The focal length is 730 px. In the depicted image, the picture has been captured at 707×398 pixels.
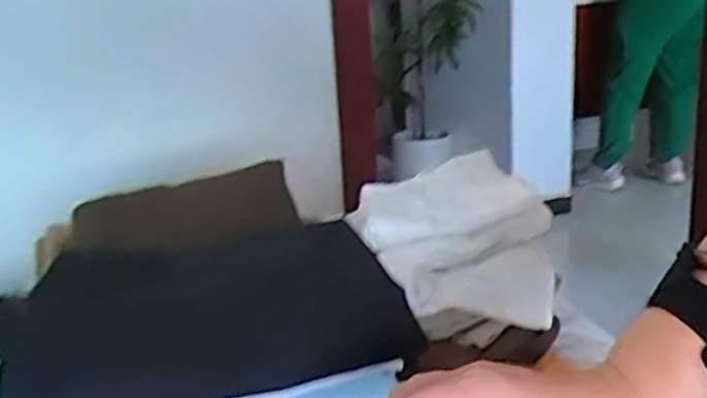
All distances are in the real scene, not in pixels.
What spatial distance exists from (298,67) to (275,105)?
0.090 m

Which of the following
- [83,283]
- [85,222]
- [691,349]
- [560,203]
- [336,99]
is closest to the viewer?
[691,349]

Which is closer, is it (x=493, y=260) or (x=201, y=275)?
(x=201, y=275)

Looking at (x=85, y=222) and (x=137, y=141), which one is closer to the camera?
(x=85, y=222)

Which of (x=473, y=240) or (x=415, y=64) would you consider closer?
(x=473, y=240)

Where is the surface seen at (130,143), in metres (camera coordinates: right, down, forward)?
(-0.338, -0.084, 1.109)

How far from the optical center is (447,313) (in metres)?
0.645

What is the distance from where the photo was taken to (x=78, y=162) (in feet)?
3.511

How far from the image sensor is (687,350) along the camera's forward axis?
0.328 meters

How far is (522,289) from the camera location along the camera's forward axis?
0.659 meters

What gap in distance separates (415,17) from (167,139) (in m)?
1.822

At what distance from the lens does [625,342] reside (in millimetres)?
359

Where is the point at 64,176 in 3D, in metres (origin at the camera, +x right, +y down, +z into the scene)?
(-0.427, -0.033, 1.082)

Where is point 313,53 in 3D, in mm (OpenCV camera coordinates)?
(-71, -260, 1306)

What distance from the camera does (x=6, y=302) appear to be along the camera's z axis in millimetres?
518

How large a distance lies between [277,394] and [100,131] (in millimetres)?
671

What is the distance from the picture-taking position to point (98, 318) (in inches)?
19.50

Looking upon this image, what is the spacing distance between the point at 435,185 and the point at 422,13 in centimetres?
215.3

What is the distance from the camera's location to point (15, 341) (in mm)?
515

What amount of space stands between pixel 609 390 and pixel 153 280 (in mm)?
318

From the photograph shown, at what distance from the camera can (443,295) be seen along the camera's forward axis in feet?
2.121

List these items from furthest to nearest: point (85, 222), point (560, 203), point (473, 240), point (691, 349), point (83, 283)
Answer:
1. point (560, 203)
2. point (85, 222)
3. point (473, 240)
4. point (83, 283)
5. point (691, 349)

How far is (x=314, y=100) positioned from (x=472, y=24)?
1650mm
